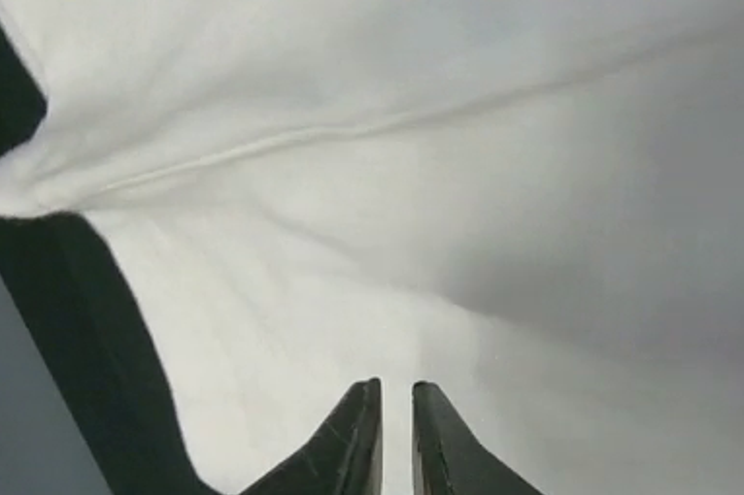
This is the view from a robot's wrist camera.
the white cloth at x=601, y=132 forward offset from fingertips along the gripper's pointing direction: 2.4 cm
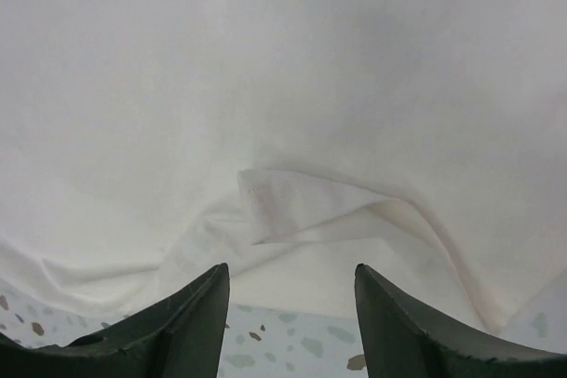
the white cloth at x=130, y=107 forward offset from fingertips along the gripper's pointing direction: 10.9 cm
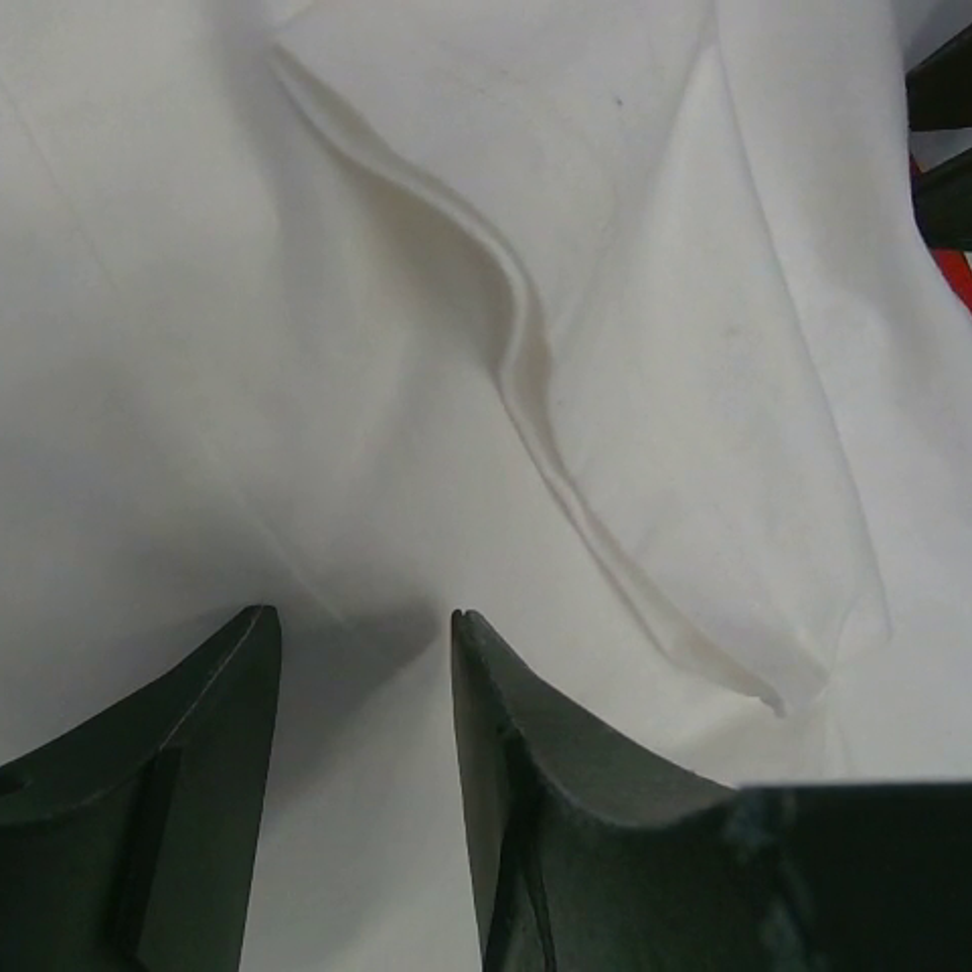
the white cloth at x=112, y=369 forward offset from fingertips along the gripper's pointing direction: 2.4 cm
